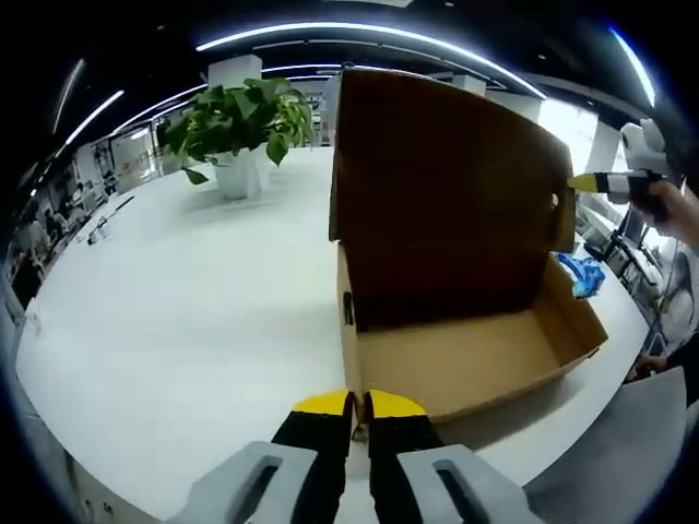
What distance is the spot at (279, 332) from the camera at in centimetres?
Answer:
Roughly 23.6 centimeters
how far between the spot at (518, 373) and the spot at (369, 324)
Answer in centimetres.
Answer:
Roughly 17.5 centimeters
Can you tell how far the spot at (235, 346) is from the camera in centimetres?
Answer:
Roughly 21.6 centimeters
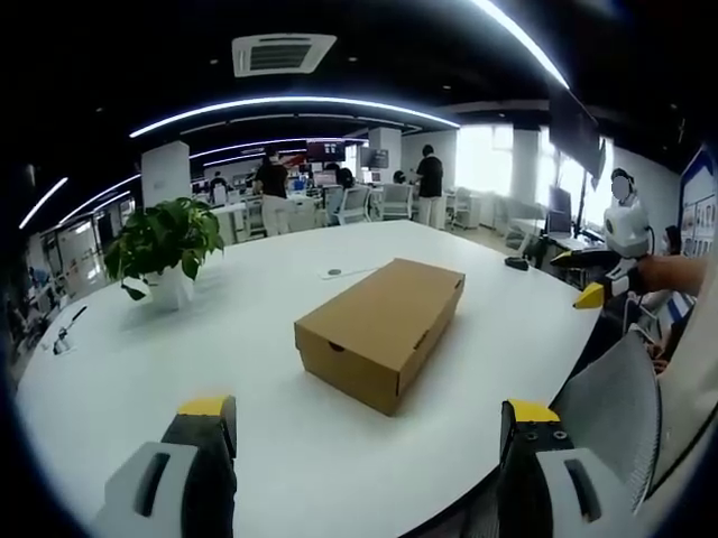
What distance is the spot at (393, 122) from the camera at in centimetres?
Answer:
Roughly 462.3 centimeters
how far between the spot at (407, 408) and the spot at (332, 334)
Answer in centimetres.
Answer:
Roughly 14.0 centimeters
Can you tell how far the spot at (506, 184) is from the camera in centimetres?
Answer:
Roughly 375.6 centimeters
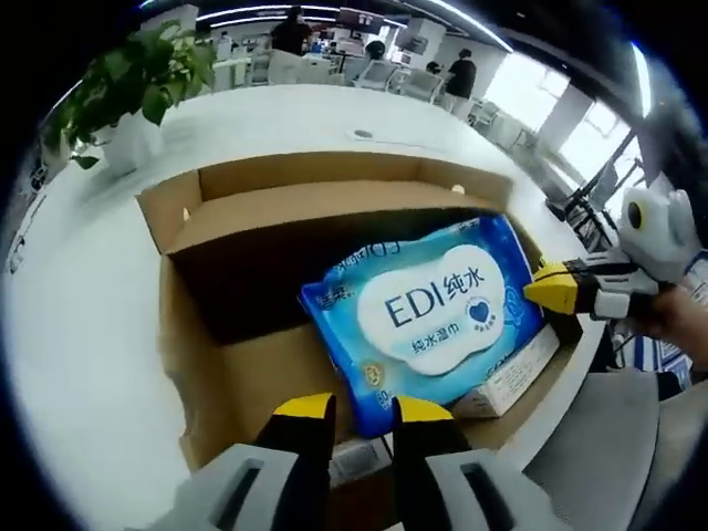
What distance is the spot at (293, 129) from the camera at in centimetres?
Answer:
Roughly 36.2 centimeters
how far between the spot at (293, 129) and the spot at (389, 388)
Answer in centimetres.
Answer:
Roughly 46.2 centimeters
Can you tell how far the spot at (377, 461) is from the camera in centimetres?
Answer:
Roughly 11.3 centimeters
